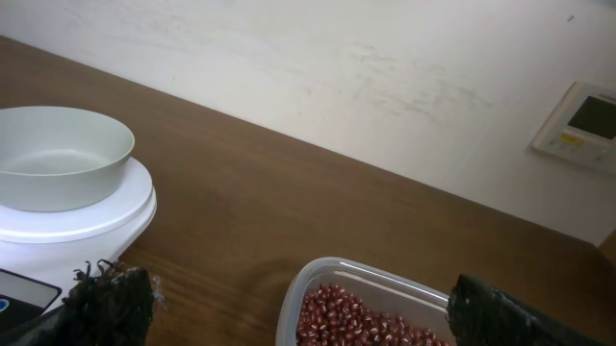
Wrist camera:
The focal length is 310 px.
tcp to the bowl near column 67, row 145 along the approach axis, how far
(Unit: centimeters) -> 22
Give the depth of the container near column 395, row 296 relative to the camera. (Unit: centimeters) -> 26
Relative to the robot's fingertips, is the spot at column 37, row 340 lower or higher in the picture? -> lower
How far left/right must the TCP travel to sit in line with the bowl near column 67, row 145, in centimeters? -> left by 24
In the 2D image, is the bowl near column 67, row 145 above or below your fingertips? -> above
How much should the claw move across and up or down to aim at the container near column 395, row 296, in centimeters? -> right by 7 and down by 13
